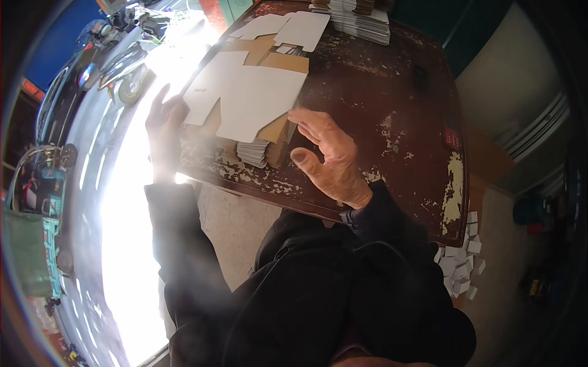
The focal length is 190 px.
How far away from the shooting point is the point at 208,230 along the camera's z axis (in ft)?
3.577

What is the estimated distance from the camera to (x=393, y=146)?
396 mm

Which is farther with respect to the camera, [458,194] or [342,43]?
[342,43]

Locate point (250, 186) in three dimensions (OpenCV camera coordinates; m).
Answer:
(-0.083, 0.007, 0.389)

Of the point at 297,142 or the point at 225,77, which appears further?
the point at 297,142

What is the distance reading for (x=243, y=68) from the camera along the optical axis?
0.269m

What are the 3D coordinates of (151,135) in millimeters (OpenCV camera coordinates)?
(-210, -72, 223)

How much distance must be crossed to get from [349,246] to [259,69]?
386mm

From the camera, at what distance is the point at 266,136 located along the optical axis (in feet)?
0.741

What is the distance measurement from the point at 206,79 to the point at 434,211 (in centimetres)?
56.2

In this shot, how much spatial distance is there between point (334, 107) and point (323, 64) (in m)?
0.161

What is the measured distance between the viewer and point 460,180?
364 millimetres

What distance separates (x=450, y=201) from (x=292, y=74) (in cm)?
47.7

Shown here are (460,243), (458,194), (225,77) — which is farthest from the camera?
(458,194)

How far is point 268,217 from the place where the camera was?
1.086 m

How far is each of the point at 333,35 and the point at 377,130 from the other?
392 mm

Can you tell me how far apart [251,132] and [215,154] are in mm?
228

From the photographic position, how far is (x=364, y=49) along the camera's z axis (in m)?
0.466

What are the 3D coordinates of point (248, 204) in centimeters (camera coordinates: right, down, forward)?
(-25.1, 13.3, 112.4)

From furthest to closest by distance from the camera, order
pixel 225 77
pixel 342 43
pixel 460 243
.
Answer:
pixel 342 43, pixel 460 243, pixel 225 77

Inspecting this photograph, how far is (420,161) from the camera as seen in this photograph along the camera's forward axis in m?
0.382

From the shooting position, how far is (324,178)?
217 mm
